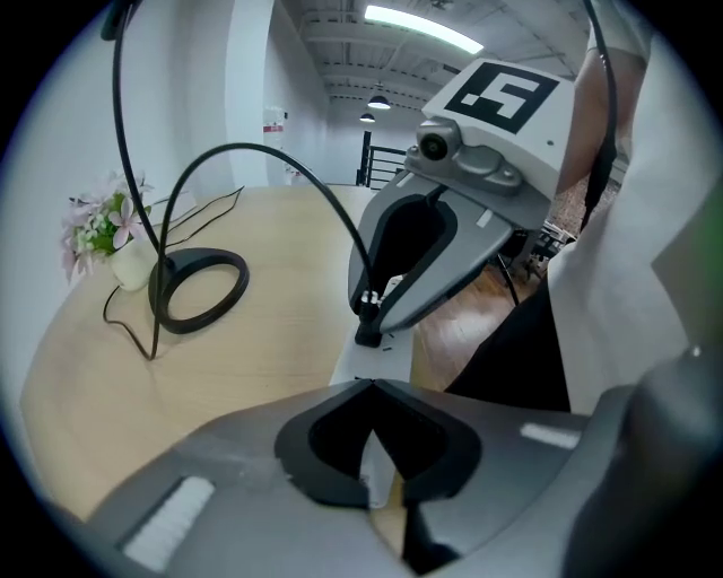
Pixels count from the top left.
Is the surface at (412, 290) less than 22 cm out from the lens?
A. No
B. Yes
B
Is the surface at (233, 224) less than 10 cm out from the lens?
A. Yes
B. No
B
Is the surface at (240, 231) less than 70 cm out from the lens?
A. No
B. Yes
B
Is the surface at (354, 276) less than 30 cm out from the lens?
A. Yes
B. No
A
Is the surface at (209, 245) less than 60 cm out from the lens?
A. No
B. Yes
B
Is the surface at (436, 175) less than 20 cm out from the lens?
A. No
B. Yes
B
